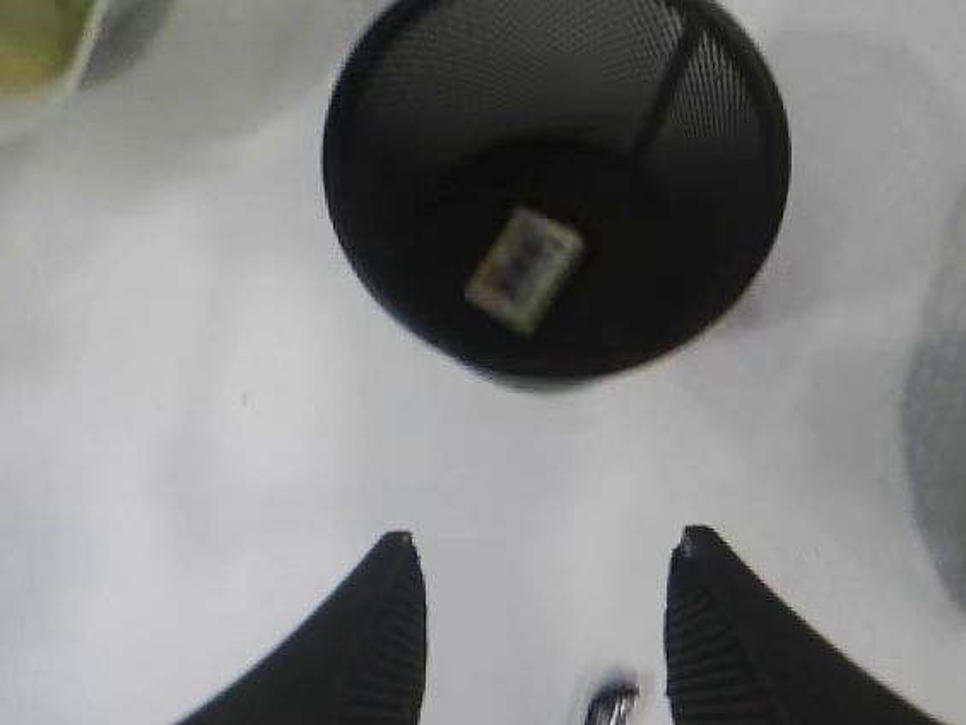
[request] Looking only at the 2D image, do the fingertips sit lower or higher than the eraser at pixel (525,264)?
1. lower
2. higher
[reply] 1
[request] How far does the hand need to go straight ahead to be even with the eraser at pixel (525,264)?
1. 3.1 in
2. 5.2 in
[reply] 2
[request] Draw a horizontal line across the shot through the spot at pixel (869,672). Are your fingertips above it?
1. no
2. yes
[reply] 2
